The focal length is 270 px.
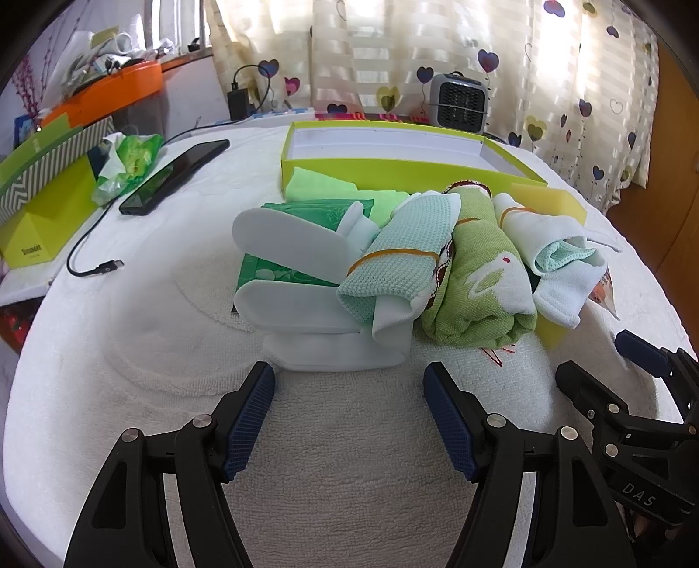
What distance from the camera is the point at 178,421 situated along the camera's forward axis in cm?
9.7

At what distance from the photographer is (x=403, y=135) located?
30.9 centimetres

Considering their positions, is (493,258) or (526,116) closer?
(493,258)

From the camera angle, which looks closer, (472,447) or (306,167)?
(472,447)

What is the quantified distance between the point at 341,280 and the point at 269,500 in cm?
10.3

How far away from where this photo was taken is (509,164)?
0.274 m

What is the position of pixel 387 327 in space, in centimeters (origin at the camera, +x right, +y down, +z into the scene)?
(1.5, 1.2, 10.4)

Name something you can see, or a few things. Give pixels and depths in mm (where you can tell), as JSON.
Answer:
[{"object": "black cable", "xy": [105, 268]}, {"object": "lime open box", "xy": [393, 168], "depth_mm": 203}, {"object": "white towel", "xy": [350, 437], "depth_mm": 100}, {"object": "lime carton", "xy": [39, 197]}, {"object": "green rabbit-print roll", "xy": [485, 271], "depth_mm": 106}, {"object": "green crumpled wrapper", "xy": [127, 166]}]

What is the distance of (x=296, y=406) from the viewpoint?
108 millimetres

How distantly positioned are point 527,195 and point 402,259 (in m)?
0.150

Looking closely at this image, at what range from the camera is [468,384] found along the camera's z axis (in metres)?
0.115

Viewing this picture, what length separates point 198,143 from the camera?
0.339 m

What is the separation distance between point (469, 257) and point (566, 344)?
0.097m

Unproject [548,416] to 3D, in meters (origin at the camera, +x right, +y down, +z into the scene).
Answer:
(0.103, 0.062, 0.100)

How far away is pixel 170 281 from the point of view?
0.153 metres

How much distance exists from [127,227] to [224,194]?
4.47 inches

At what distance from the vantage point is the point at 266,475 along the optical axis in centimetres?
8.7
